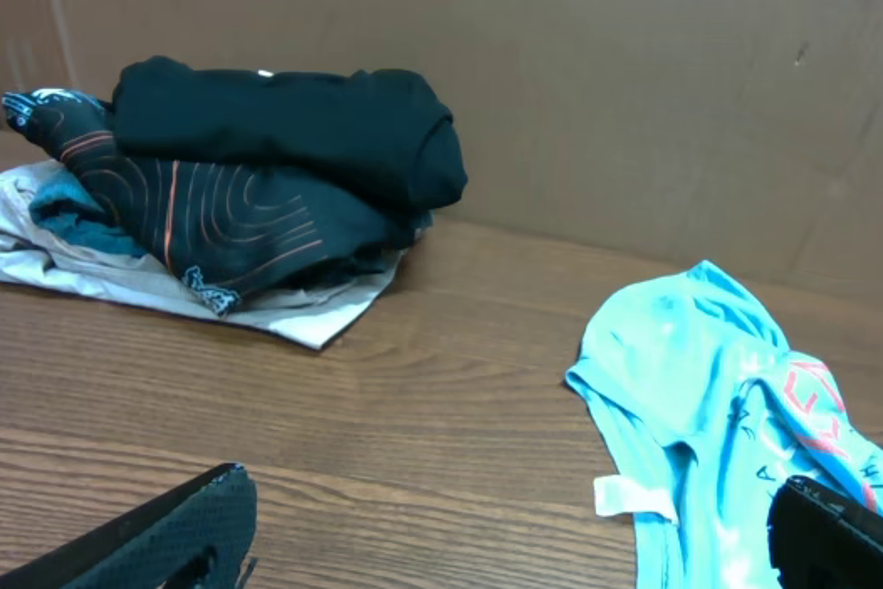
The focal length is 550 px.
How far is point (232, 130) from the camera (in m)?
0.35
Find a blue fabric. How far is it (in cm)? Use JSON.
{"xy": [69, 215], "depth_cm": 34.9}
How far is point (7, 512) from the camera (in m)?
0.24
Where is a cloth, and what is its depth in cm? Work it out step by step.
Position in the image: (360, 126)
Edge pixels: (119, 81), (458, 151)
Size in pixels = sqrt((458 - 119)**2 + (151 - 81)**2) = 346 px
Real size ~ 23.7 cm
Depth = focal length * real size / size in pixels = 550 * 23.7 / 346 = 37.7 cm
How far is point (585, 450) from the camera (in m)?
0.35
